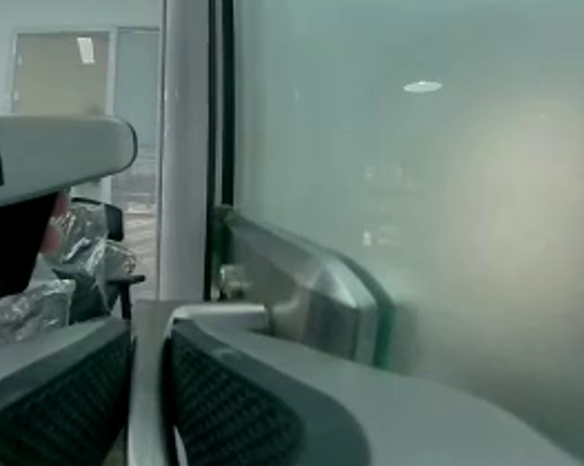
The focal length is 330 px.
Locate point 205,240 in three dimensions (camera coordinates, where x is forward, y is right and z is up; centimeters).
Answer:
(25.4, -6.4, -0.7)

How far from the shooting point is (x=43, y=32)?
80.06 inches

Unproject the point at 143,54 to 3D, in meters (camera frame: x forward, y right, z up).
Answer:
(2.452, -1.221, 1.562)

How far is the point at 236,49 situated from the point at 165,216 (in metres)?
0.149

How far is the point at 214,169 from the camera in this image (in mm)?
251

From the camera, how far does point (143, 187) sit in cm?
278.3

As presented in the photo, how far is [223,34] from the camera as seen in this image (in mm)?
237

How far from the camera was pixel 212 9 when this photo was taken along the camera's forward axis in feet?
0.741

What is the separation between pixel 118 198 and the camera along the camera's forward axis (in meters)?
2.730

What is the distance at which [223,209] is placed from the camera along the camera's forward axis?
26.5cm

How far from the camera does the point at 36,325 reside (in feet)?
2.720

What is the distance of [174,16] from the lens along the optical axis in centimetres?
21.9

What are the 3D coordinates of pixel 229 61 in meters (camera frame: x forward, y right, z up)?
(0.247, -0.043, 0.138)
